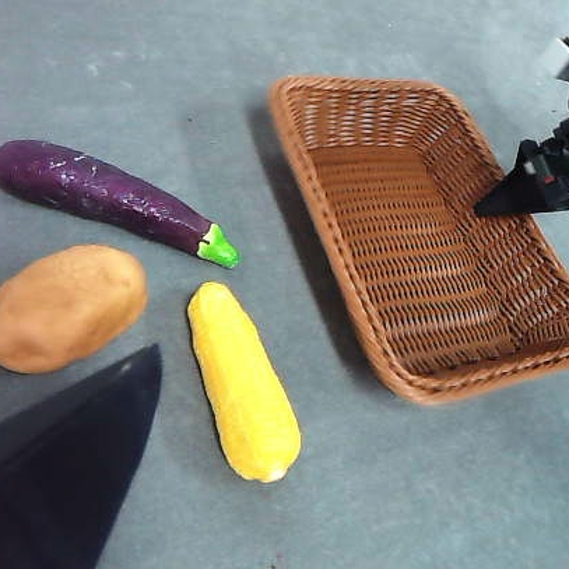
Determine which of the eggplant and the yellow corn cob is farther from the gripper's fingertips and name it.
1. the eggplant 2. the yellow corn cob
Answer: 1
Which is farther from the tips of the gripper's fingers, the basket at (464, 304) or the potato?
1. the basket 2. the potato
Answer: 1
